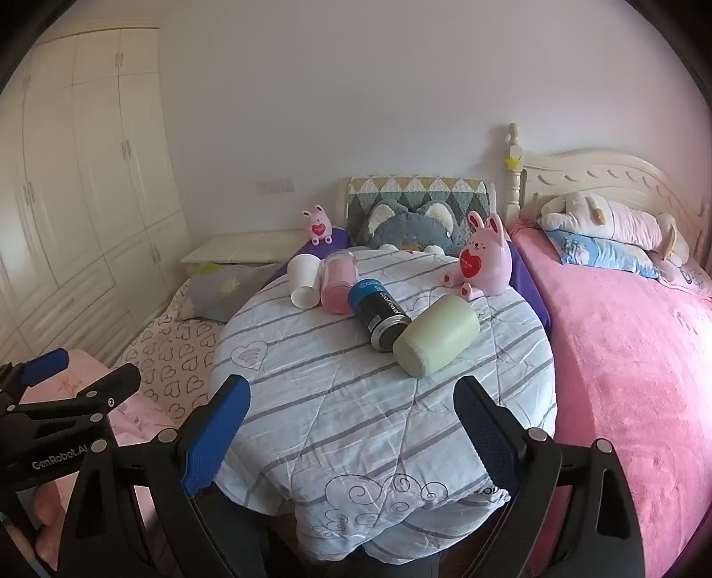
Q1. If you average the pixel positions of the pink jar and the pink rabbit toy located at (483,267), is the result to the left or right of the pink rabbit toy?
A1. left

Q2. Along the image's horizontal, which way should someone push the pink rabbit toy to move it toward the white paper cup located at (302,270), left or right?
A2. left

